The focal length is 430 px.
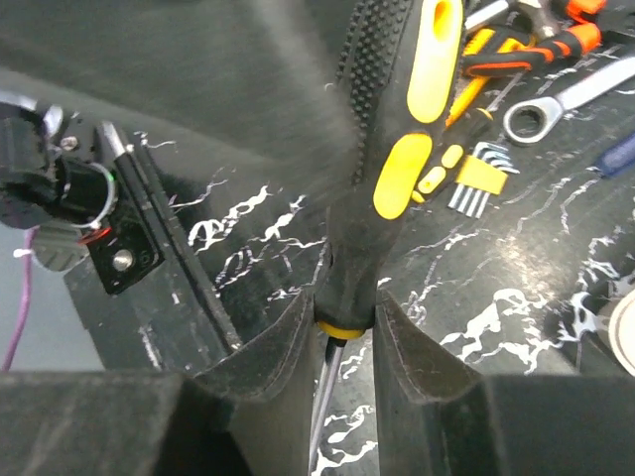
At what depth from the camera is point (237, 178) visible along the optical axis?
403mm

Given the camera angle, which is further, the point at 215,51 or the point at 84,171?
the point at 84,171

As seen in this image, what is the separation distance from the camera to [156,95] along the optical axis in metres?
0.074

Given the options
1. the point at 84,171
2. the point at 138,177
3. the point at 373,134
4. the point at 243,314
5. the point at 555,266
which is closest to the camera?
the point at 373,134

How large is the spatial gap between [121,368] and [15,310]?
15.2 cm

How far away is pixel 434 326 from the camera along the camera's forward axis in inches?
12.67

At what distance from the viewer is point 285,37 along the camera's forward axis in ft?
0.207

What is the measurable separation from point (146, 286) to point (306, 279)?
0.542 feet

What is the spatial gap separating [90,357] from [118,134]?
0.228 m

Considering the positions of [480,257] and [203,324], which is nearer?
[480,257]

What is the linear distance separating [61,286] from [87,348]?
2.95 inches

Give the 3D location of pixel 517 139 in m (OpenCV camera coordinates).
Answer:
(0.149, -0.074, 0.309)

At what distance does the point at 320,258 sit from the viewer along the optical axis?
1.189ft

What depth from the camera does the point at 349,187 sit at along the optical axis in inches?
4.22

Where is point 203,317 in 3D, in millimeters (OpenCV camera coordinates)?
(-102, 72, 396)

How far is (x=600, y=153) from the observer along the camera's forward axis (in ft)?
0.968

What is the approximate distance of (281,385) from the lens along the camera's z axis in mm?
69
